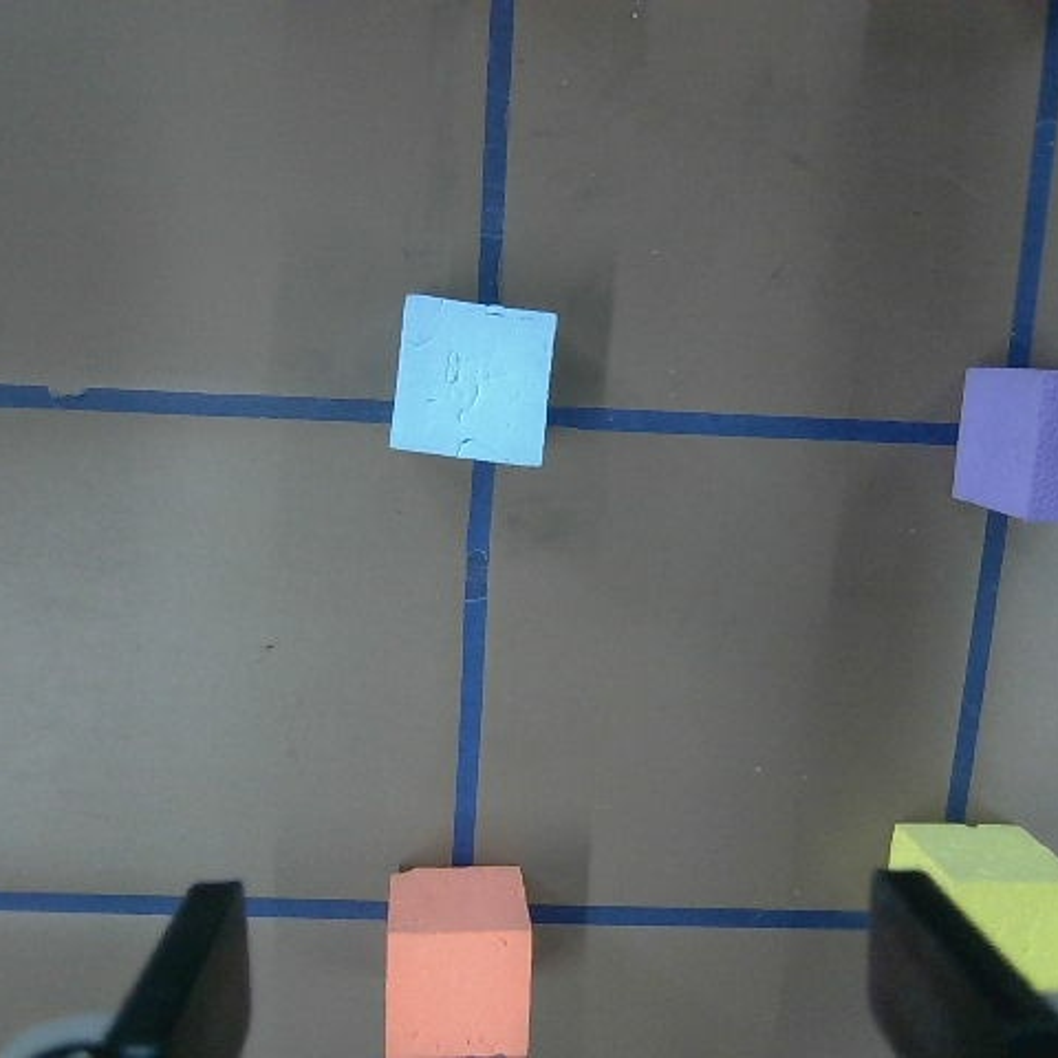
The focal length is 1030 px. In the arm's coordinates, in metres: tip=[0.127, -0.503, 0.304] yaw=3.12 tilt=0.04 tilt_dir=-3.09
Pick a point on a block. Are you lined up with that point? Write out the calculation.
Block: at (459, 920)
Going straight down, the gripper lands at: (480, 583)
Gap right in the picture ≈ -0.013 m
Gap up in the picture ≈ -0.141 m
Picture right, in the arm's axes = (cos(yaw), sin(yaw)) = (cos(3.12), sin(3.12)) = (-1.000, 0.022)
Picture up, in the arm's axes = (-sin(yaw), cos(yaw)) = (-0.022, -1.000)
Move = gap right × picture right + gap up × picture up = -0.013 × (-1.000, 0.022) + (-0.141) × (-0.022, -1.000) = (0.016, 0.141) m
Goal = tip + move = (0.127, -0.503) + (0.016, 0.141) = (0.143, -0.362) m
Distance to move = √(0.016² + 0.141²) = 0.142 m
Lined up (within 0.02 m)? 0.142 ≥ 0.02, so no
